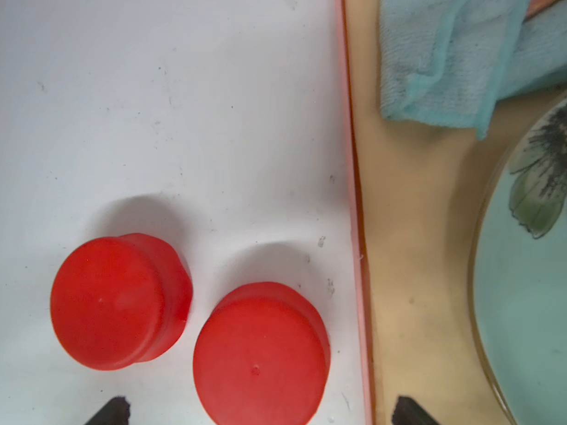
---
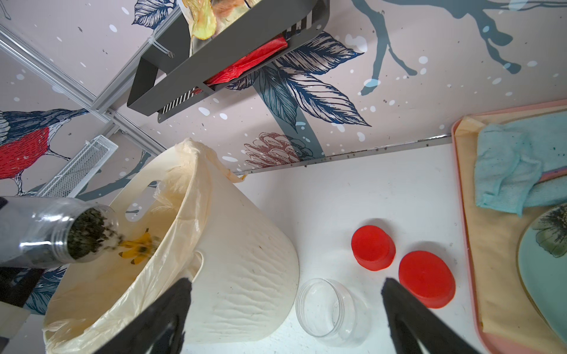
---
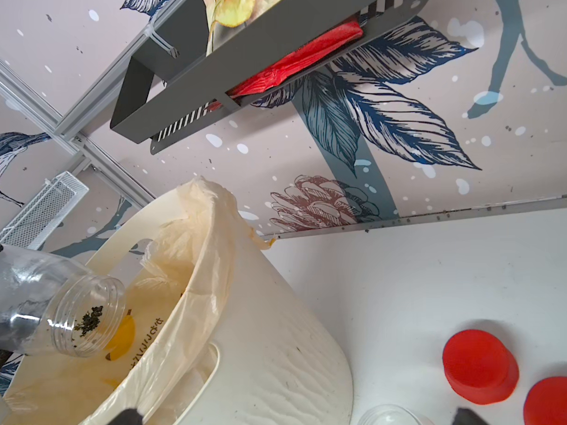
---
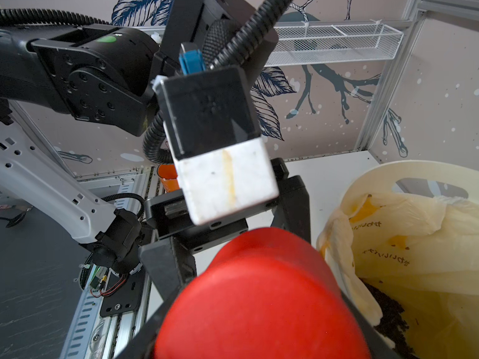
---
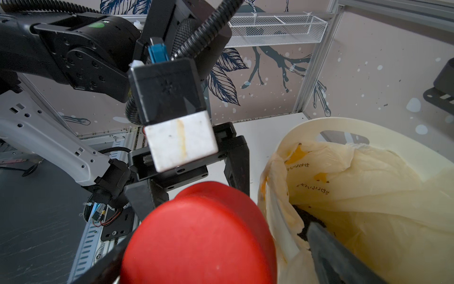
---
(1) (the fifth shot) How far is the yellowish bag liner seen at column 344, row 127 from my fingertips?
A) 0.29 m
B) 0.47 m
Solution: A
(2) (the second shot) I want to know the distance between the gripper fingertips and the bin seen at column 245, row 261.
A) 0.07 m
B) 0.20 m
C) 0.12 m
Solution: B
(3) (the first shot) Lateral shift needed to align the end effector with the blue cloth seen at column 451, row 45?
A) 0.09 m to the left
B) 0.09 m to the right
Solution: B
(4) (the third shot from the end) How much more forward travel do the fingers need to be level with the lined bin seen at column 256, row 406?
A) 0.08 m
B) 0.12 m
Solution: B
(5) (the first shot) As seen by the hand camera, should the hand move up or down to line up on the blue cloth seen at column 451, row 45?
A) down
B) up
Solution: B
